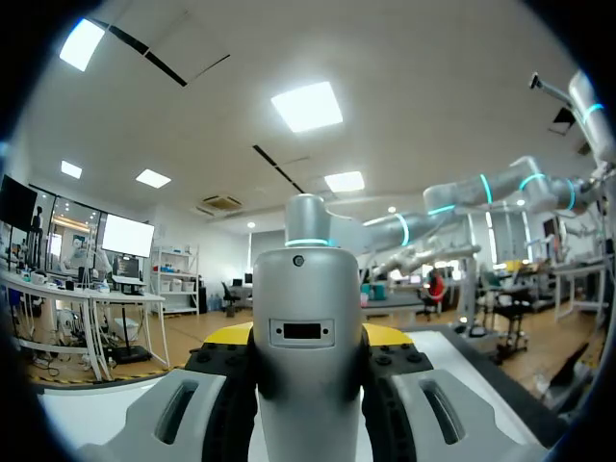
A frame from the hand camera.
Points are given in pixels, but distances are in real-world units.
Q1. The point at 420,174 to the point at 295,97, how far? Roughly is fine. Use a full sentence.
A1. From the point at 420,174 to the point at 295,97 it is 2.57 meters.

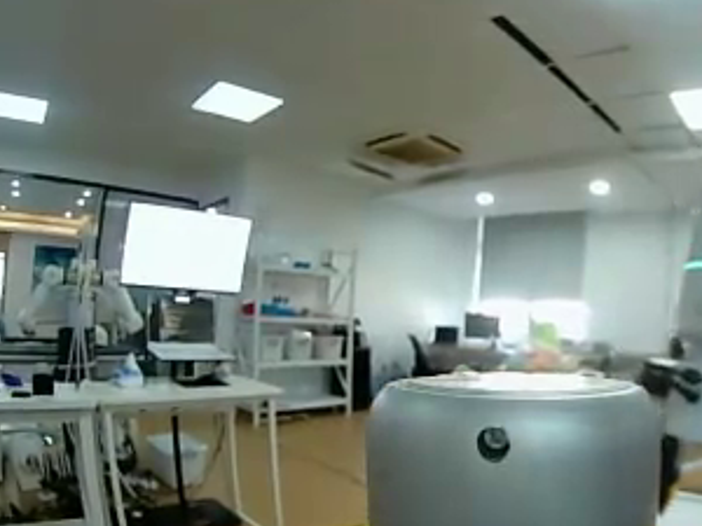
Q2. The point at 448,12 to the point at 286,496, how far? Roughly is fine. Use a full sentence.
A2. From the point at 448,12 to the point at 286,496 it is 2.82 meters.

